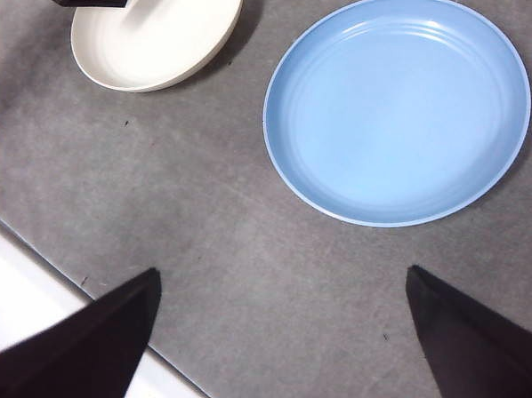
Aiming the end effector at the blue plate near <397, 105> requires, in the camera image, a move up.
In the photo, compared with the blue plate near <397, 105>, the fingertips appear lower.
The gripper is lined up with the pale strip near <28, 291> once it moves 9.4 in left and 6.2 in down.
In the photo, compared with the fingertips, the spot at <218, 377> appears lower.
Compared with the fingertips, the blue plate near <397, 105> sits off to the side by 3.7 in right.
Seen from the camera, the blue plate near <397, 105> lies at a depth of 13.0 in.
